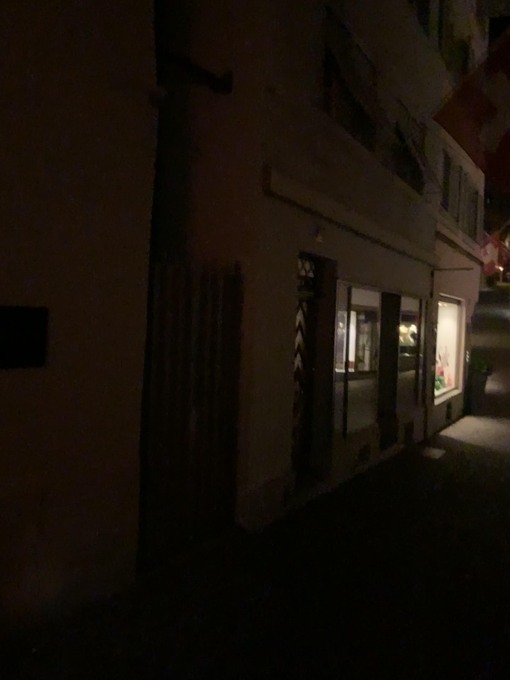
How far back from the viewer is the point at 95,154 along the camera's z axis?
122 inches

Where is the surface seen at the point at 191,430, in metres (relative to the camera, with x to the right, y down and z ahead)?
(-0.46, 0.72, 4.16)

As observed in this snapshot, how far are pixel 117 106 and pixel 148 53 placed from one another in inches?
18.3

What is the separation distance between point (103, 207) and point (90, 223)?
14 centimetres

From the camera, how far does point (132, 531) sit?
3547 mm

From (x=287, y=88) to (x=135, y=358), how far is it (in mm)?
2684

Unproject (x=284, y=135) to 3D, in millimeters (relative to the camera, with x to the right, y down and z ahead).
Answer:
(251, -1636, 4711)

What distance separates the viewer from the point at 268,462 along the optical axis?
493 centimetres

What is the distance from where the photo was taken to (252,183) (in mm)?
4652

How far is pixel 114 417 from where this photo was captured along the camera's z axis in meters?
3.38

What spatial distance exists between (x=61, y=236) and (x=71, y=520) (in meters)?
1.55

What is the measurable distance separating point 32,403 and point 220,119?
2920mm

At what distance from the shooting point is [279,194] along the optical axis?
4.72 meters

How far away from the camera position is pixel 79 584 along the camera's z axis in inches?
126

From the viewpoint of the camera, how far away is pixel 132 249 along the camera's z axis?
343 centimetres

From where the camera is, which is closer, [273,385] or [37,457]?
[37,457]

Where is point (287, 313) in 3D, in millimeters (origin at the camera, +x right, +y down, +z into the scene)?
(289, -168, 4980)

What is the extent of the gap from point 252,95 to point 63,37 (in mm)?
2059

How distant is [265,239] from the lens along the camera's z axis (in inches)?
185
